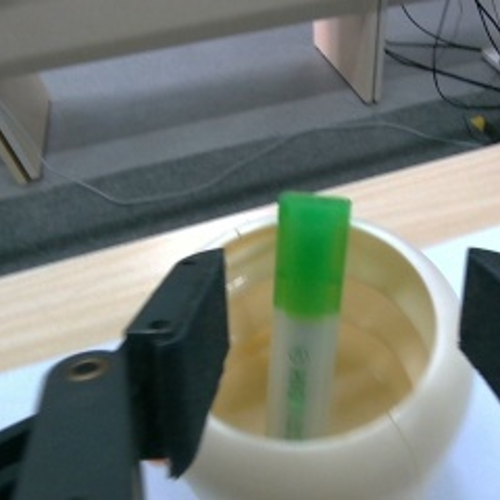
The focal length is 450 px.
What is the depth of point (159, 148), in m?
1.564
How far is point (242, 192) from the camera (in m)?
1.391
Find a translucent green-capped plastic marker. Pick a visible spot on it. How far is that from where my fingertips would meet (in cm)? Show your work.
Where the fingertips would meet: at (347, 280), depth: about 11.4 cm
Translucent green-capped plastic marker: at (313, 215), depth: about 14.9 cm
Forward = object depth - fingertip depth = 14.9 - 11.4 = 3.5 cm
Right of the fingertips: about -0.8 cm
Down from the fingertips: about -1.9 cm
Straight-line distance = sqrt(forward^2 + right^2 + down^2) = sqrt(3.5^2 + (-0.8)^2 + (-1.9)^2) = 4.1 cm
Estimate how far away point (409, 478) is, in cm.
11.4
